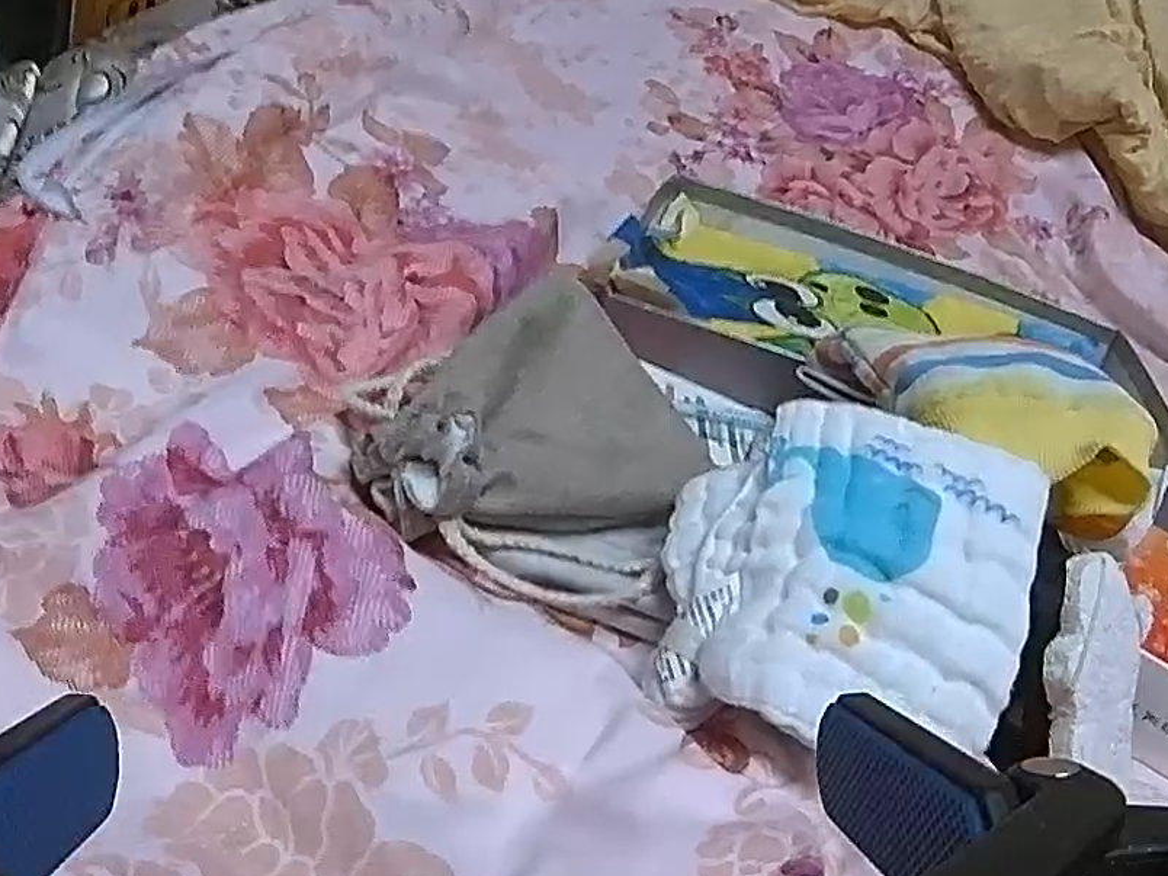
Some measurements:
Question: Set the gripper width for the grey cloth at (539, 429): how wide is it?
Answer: It's about 0.079 meters across.

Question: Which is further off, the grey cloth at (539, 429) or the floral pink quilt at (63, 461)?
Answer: That would be the grey cloth.

